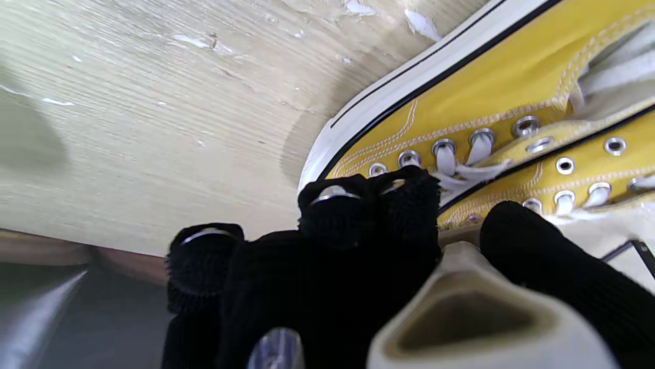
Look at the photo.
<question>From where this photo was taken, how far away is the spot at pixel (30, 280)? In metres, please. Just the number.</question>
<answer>0.298</answer>
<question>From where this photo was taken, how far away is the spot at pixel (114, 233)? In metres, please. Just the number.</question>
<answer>0.297</answer>
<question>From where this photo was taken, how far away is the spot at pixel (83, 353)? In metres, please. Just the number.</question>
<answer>0.292</answer>
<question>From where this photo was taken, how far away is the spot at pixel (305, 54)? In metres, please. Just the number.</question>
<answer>0.146</answer>
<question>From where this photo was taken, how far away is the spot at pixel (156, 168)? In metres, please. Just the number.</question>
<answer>0.215</answer>
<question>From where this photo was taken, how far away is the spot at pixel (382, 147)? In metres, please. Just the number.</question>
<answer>0.142</answer>
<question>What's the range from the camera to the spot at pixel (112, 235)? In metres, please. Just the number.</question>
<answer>0.301</answer>
